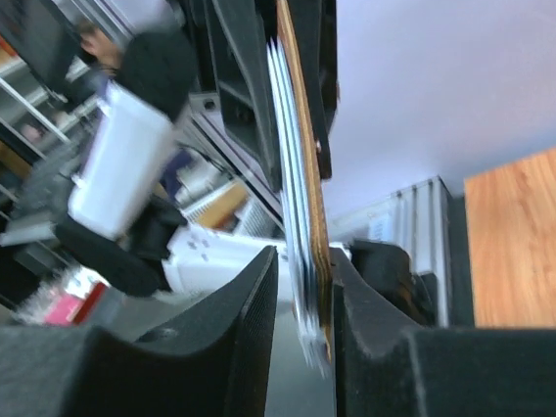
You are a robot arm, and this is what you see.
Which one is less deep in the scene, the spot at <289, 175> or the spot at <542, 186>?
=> The spot at <289, 175>
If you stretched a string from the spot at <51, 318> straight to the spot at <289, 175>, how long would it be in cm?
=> 368.6 cm
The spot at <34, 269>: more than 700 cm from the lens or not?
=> No
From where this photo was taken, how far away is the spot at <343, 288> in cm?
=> 10.1 cm
